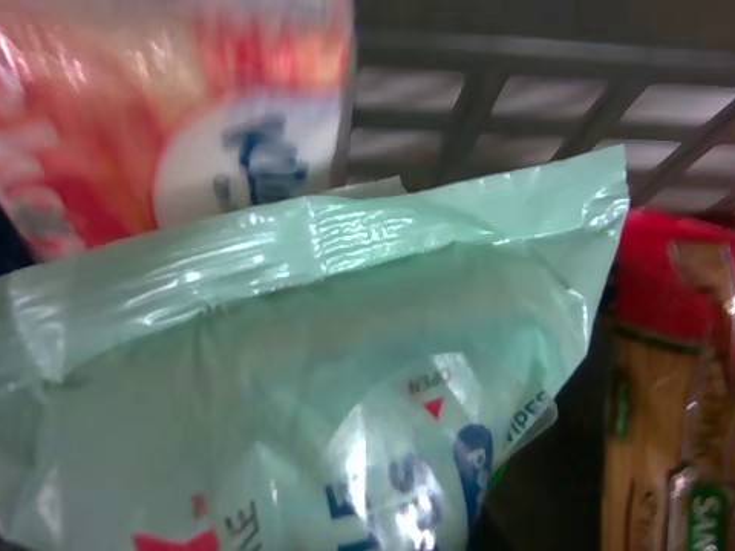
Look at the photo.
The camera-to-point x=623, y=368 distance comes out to 20.7 cm.
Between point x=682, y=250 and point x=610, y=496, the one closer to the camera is point x=682, y=250.
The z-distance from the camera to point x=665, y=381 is 19.3 cm.
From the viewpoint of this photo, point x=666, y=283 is 18.2 cm away.
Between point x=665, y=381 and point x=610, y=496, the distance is 5.9 cm.
